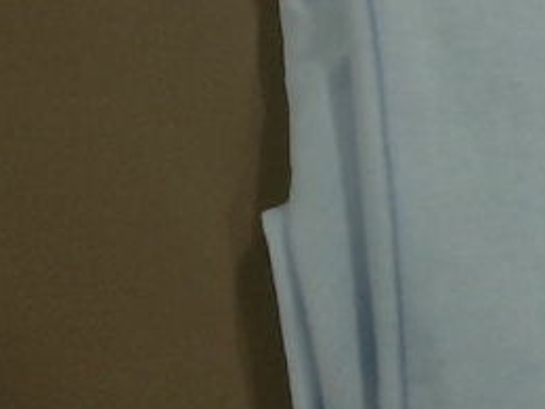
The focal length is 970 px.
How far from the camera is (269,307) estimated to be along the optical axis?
17.7 cm

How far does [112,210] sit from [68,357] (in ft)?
0.086

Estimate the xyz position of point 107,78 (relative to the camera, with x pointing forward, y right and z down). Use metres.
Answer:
(0.184, -0.030, -0.023)

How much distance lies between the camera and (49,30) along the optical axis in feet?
0.610

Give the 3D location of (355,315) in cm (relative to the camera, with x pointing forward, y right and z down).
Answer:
(17.1, 1.4, 1.9)

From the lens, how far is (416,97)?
0.598ft

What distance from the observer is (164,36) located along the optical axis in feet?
0.609

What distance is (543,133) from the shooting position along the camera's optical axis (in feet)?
0.593

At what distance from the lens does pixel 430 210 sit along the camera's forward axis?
0.584ft

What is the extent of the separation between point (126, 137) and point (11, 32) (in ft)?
0.097

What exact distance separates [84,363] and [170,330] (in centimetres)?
1.5

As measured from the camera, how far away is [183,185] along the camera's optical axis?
0.594 feet

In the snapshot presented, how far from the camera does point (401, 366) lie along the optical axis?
0.554 ft

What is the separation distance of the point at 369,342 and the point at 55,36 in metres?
0.081

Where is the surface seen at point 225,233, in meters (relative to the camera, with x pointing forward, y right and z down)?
(0.179, -0.008, 0.005)

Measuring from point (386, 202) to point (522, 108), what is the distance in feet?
0.108

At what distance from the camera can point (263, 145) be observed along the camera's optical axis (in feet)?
0.597

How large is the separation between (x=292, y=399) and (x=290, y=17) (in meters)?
0.070
